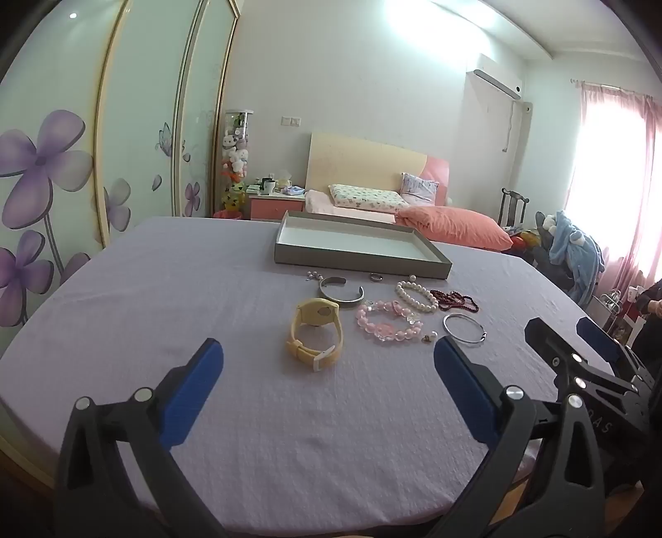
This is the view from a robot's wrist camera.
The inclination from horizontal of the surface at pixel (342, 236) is 2 deg.
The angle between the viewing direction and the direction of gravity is 62 deg.
